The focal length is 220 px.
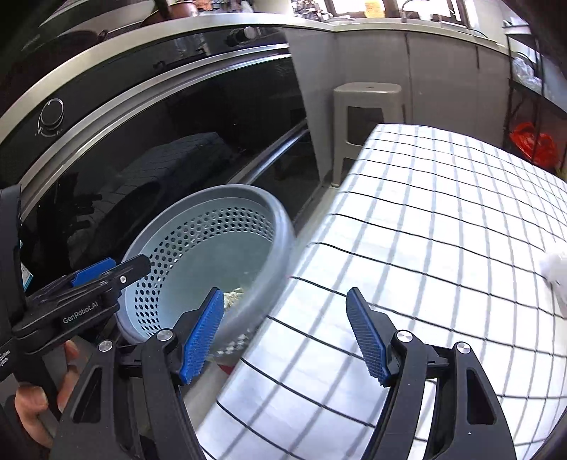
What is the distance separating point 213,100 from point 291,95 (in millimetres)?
315

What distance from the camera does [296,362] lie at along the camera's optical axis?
6.12 inches

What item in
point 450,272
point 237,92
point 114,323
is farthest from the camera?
point 237,92

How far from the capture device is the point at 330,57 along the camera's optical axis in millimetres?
698

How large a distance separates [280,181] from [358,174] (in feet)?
1.294

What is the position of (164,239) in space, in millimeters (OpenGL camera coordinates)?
(-209, 3, -338)

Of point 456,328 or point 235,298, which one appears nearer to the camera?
point 456,328

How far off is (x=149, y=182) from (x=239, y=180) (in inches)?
9.33

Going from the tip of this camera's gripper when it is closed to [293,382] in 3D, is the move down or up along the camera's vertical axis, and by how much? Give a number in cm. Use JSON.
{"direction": "down", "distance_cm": 7.4}

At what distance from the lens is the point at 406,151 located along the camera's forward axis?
32.1 centimetres

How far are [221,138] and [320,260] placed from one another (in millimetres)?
373

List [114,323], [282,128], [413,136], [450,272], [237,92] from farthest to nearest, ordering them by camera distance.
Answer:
[282,128] → [237,92] → [413,136] → [114,323] → [450,272]

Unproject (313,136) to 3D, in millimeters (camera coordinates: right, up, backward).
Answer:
(108, 400, -756)

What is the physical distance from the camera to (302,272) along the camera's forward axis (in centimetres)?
21.4

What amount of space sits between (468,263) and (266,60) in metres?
0.637

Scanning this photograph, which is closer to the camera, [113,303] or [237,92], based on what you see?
[113,303]

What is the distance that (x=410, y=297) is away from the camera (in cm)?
16.6

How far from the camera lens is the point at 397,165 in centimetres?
29.8

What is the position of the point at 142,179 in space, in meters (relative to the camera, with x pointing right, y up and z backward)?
(-0.251, 0.110, -0.314)

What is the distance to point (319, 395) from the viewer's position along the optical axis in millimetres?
133

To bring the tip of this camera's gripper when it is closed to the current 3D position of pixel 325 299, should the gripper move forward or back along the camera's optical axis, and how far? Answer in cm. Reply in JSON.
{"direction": "forward", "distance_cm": 5.9}

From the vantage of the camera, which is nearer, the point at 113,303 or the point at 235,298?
the point at 113,303

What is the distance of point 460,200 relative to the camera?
21.9 cm

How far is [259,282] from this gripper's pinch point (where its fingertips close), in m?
0.064

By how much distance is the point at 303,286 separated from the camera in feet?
0.670

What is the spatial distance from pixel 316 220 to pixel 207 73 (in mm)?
683

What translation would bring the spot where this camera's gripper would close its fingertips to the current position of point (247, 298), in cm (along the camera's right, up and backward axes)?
(-3.3, -1.2, -5.1)
